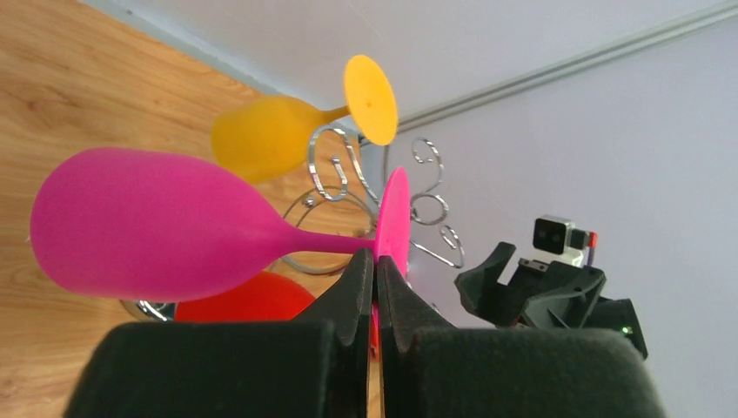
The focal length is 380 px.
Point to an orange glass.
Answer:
(270, 135)

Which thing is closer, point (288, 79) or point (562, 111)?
point (288, 79)

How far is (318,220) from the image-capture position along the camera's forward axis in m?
0.771

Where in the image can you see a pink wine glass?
[148, 227]

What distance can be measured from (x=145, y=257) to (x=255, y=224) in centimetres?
5.0

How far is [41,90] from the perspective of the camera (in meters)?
0.394

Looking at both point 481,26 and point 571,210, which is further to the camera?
point 571,210

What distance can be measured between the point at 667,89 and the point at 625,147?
0.132 meters

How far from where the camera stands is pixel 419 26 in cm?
63.9

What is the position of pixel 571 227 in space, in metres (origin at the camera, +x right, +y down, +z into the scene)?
(0.237, 0.018, 0.452)

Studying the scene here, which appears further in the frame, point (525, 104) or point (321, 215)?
point (525, 104)

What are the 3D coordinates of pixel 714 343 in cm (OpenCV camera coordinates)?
(60.4, 23.3, 66.2)

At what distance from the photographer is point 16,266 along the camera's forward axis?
346mm

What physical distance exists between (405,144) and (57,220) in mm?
884

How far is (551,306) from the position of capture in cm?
35.9

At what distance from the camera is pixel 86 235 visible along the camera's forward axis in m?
0.165

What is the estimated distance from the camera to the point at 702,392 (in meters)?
0.665

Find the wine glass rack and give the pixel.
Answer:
(335, 174)

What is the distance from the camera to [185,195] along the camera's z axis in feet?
0.543

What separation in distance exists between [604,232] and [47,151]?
2.952 feet
